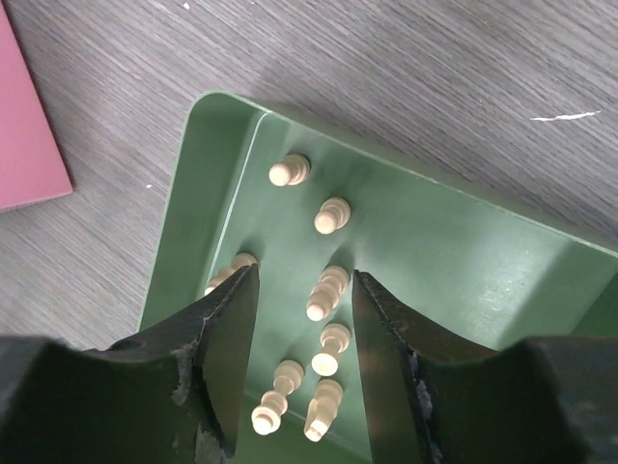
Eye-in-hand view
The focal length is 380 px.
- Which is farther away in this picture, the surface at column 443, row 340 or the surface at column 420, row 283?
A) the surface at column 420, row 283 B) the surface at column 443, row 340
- A
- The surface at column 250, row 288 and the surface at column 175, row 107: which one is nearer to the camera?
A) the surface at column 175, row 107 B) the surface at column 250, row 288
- B
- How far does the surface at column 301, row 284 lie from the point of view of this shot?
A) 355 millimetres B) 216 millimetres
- B
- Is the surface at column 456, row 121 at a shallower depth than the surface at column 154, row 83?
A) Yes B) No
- A
